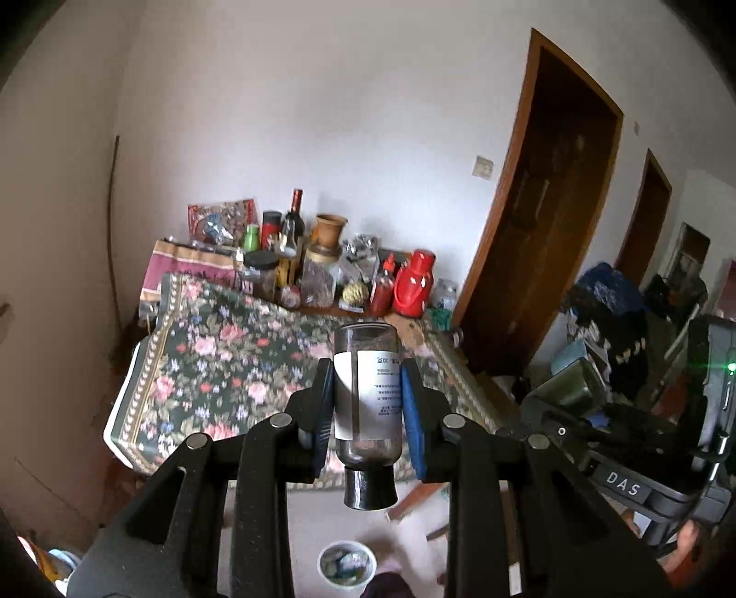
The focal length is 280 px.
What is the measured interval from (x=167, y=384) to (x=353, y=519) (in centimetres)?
88.1

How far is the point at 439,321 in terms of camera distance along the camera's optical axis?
3.575ft

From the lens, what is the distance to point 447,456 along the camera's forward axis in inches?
2.64

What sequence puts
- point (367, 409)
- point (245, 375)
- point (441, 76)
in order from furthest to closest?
point (441, 76) → point (245, 375) → point (367, 409)

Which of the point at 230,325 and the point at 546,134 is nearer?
the point at 230,325

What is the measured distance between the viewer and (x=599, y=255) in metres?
1.414

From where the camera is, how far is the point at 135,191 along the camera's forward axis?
71.5 centimetres

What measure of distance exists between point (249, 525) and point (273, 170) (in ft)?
3.197

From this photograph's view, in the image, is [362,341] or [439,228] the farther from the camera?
[439,228]

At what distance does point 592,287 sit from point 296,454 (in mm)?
1935

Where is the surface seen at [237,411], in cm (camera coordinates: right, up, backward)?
(-22.7, -20.1, -42.5)

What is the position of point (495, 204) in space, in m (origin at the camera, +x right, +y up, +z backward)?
(0.539, 0.392, -1.072)

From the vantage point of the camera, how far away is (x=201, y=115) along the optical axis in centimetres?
67.0

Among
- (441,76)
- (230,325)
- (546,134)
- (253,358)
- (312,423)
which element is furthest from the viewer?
(546,134)

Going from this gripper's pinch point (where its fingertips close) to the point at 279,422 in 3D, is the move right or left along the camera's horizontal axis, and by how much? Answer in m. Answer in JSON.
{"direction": "left", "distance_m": 0.026}

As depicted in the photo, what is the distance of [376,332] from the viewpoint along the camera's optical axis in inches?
4.58

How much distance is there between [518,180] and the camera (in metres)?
1.715

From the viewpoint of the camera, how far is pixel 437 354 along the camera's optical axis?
69.7cm

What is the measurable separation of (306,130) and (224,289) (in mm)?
577

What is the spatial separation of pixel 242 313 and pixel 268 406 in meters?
0.268

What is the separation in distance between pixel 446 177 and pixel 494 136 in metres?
0.285

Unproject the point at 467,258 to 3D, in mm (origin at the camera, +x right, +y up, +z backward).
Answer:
(444, 168, -1204)

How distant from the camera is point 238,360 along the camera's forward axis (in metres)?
0.532

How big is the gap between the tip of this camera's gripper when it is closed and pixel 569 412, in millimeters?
133

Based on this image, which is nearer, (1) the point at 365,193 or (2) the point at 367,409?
(2) the point at 367,409

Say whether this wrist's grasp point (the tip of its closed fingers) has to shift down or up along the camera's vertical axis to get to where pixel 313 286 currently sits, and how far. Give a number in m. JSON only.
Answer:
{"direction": "up", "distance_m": 0.062}

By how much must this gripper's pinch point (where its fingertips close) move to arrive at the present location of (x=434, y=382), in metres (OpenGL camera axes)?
(0.150, -0.160, -0.473)
